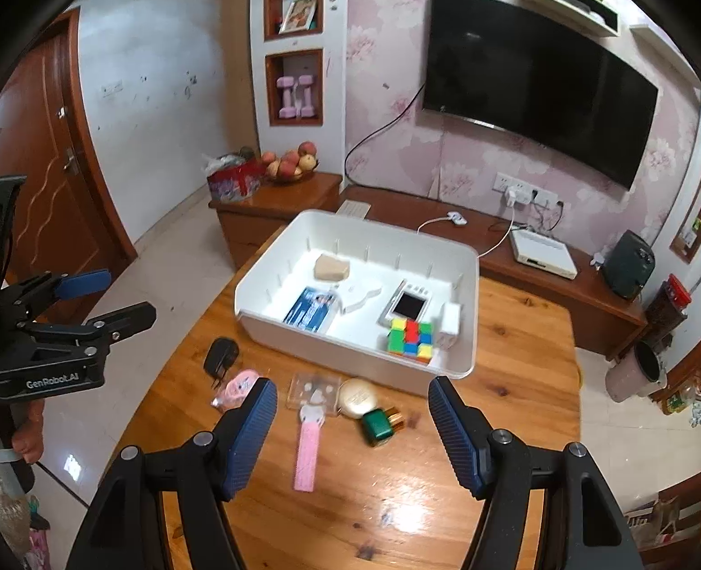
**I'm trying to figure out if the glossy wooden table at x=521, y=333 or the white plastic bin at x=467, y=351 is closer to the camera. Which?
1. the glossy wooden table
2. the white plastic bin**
2. the white plastic bin

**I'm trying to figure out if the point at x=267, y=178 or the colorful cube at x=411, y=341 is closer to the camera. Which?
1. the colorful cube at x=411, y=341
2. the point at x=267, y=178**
1. the colorful cube at x=411, y=341

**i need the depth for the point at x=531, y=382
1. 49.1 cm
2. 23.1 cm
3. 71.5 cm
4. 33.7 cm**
4. 33.7 cm

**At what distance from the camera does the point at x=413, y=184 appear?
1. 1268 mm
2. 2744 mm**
1. 1268 mm

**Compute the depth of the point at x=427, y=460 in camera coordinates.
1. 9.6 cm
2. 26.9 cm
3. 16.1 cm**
2. 26.9 cm

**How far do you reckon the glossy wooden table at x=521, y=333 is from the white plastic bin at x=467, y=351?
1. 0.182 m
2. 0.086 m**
1. 0.182 m

